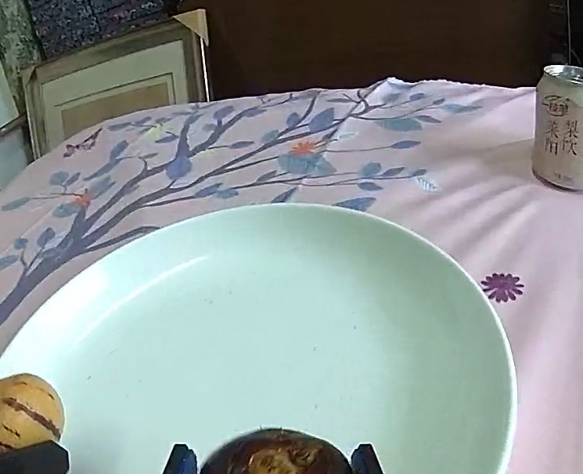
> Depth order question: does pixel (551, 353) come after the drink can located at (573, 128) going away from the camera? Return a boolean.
False
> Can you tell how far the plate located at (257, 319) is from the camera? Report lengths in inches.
Approximately 10.3 inches
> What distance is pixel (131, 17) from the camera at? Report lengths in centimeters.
Approximately 129.7 centimeters
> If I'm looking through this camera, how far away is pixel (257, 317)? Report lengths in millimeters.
Approximately 263 millimeters
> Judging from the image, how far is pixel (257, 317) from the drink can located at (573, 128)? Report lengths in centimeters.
Approximately 26.8 centimeters
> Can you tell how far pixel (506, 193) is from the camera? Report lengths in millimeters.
Approximately 346 millimeters
